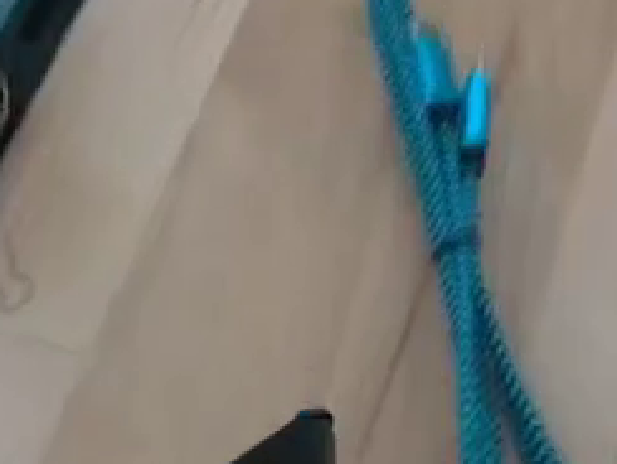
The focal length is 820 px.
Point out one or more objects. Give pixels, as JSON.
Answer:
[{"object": "cable", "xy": [477, 351]}]

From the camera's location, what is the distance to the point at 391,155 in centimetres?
19.5

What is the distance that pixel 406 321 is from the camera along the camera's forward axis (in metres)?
0.18

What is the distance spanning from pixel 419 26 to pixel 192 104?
0.06 meters

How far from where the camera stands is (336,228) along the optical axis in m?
0.19

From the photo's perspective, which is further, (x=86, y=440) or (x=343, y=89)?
(x=343, y=89)

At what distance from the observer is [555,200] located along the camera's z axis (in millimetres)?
182

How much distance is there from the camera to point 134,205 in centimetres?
20.2

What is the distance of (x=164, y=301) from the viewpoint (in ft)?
0.62

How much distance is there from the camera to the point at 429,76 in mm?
187

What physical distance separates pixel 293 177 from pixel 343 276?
28mm

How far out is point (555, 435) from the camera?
0.527 feet

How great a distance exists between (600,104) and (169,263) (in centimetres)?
10.7

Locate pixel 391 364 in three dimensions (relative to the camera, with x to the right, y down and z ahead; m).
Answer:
(0.018, 0.028, 0.174)

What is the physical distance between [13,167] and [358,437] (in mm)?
111

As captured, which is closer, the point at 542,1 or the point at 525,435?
the point at 525,435

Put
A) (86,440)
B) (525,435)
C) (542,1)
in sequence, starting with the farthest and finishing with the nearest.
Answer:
(542,1) → (86,440) → (525,435)

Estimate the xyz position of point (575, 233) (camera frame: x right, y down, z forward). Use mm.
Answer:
(59, 0, 178)
